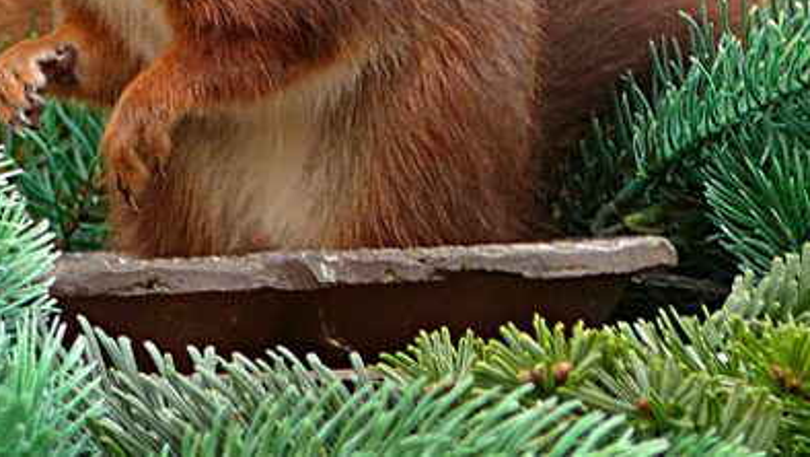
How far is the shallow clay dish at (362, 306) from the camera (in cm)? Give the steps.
Endpoints: (52, 278), (675, 263)
Physical span ~ 13.0 cm
Span in pixels = sqrt((675 - 52)**2 + (278 - 263)**2) = 623 px
Focal length ~ 19700 px
Distance = focal length * physical span / span in pixels = 19700 * 13.0 / 623 = 411.1 cm
